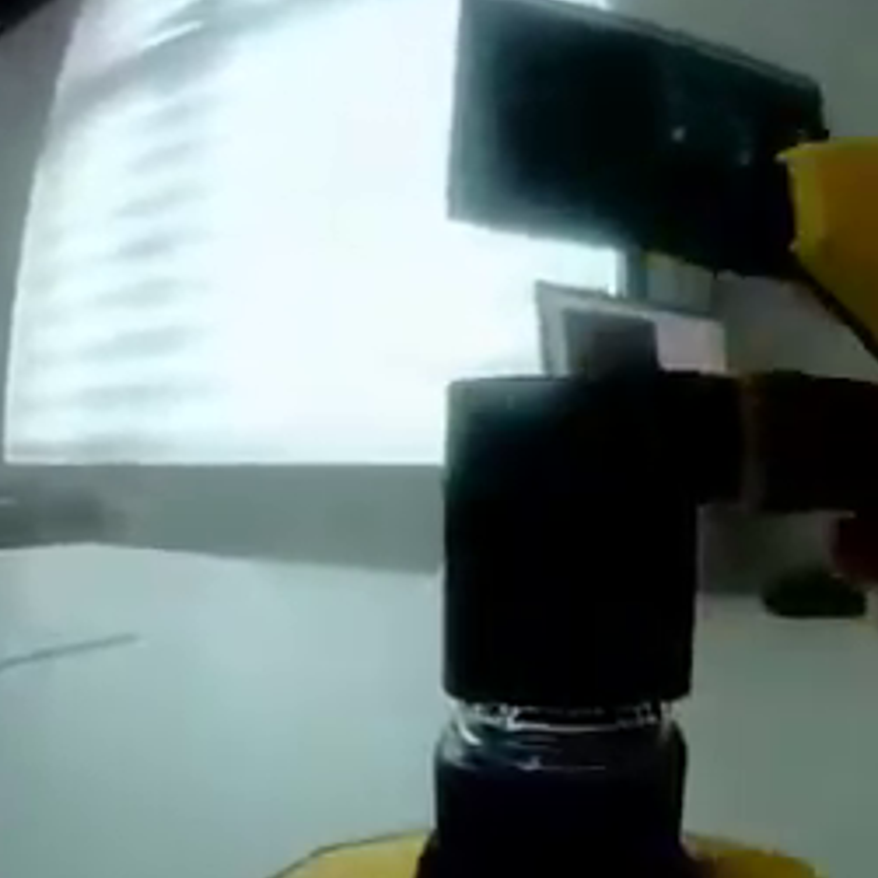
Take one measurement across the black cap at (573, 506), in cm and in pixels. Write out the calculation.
Physical span: about 3.8 cm
Edges: (573, 379), (573, 708)
Apparent span = 708 - 379 = 329 px
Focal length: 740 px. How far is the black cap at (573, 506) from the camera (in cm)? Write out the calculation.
Depth = focal length * physical span / apparent span = 740 * 3.8 / 329 = 8.5 cm
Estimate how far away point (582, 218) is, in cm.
92.1
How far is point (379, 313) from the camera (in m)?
1.428
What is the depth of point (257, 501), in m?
1.521
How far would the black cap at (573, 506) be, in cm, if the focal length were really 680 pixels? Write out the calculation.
Depth = focal length * physical span / apparent span = 680 * 3.8 / 329 = 7.9 cm
